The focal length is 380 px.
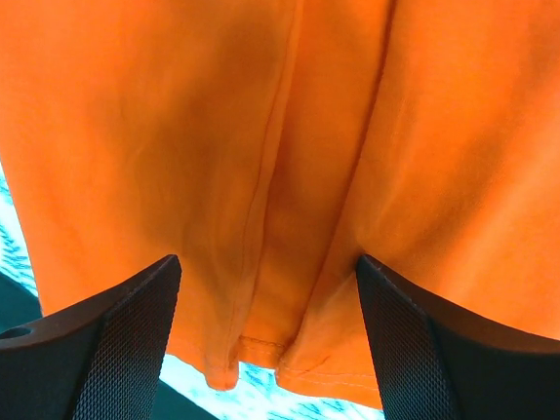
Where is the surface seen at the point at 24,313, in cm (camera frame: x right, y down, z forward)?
(-14.0, 5.7, 20.4)

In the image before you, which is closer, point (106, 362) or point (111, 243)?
point (106, 362)

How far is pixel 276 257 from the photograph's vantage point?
15.1cm

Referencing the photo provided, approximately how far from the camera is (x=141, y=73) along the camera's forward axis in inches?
4.91

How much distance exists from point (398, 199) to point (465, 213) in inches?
0.89

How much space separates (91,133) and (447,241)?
133mm

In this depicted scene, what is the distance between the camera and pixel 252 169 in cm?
13.3

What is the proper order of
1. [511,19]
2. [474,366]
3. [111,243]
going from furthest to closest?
[111,243] → [511,19] → [474,366]

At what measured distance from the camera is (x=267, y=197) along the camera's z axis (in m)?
0.139

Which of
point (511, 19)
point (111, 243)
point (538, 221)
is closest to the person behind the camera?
point (511, 19)

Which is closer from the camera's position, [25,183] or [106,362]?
[106,362]

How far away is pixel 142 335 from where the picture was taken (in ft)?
0.347

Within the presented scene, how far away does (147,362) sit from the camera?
0.360 ft

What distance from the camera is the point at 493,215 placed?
0.128 metres

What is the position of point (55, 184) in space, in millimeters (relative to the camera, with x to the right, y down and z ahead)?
(-88, -10, 147)

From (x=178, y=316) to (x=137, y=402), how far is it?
0.071 metres

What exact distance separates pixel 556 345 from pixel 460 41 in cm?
8.2

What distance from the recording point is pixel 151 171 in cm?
14.1

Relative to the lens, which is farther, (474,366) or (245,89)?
(245,89)

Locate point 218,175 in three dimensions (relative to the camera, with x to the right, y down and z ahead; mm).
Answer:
(-22, -12, 136)

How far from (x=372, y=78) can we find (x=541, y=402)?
9.3cm

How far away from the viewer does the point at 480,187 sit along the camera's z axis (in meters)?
0.125
